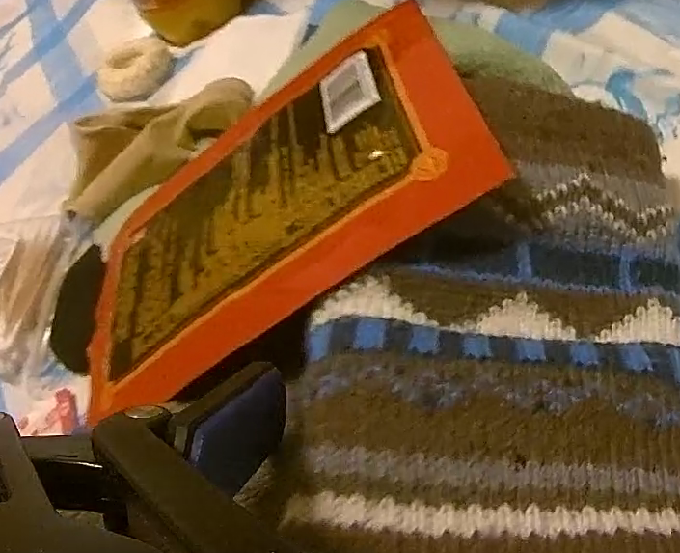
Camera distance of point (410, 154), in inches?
7 in
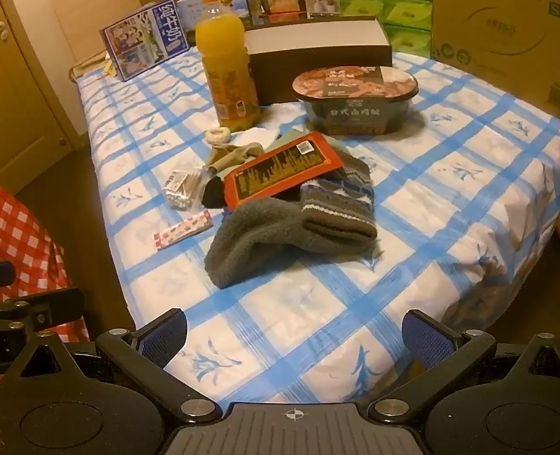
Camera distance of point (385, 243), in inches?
15 in
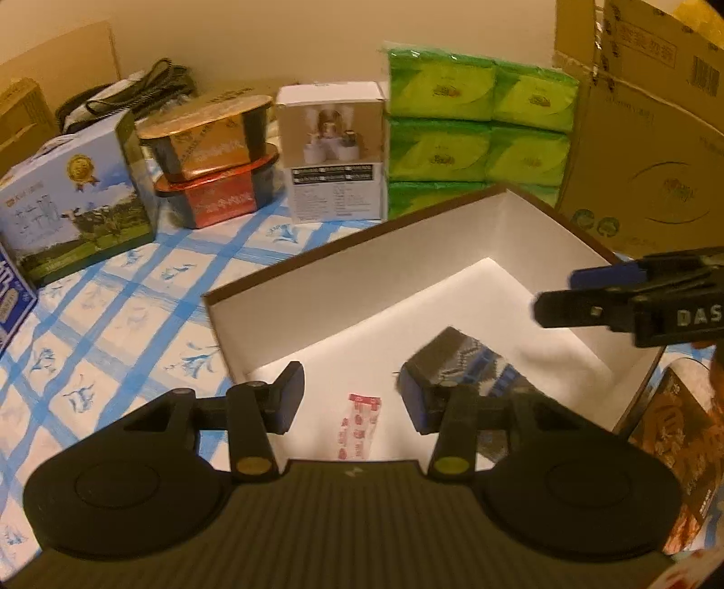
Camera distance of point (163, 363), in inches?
13 in
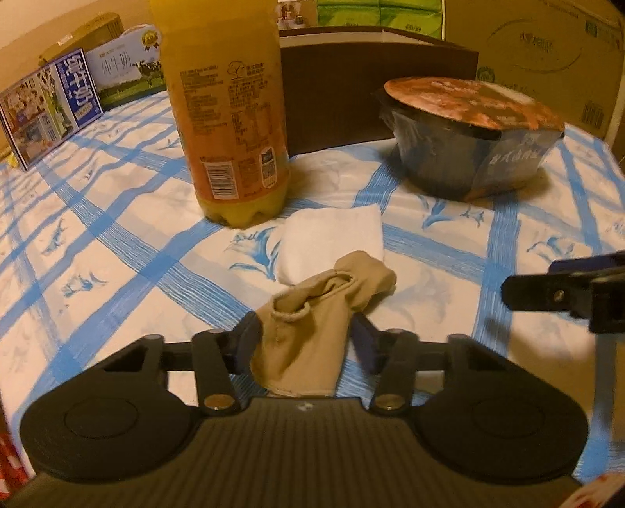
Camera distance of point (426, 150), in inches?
8 in
